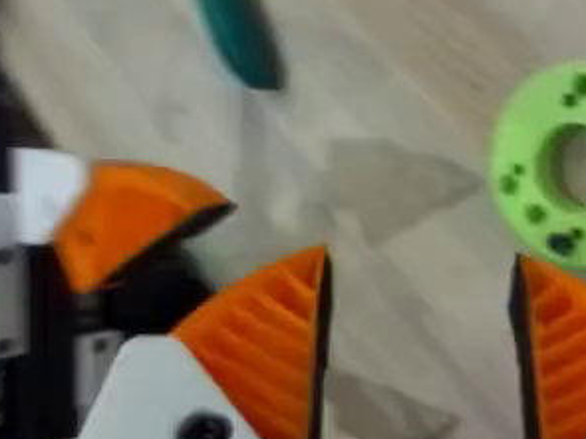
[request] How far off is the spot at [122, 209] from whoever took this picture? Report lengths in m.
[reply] 0.288
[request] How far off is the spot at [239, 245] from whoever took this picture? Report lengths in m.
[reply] 0.523
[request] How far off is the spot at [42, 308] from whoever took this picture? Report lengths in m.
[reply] 0.346
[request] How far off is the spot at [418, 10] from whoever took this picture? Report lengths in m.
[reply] 0.374
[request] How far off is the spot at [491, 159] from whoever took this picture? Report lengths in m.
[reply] 0.333
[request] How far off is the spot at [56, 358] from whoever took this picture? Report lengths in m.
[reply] 0.353
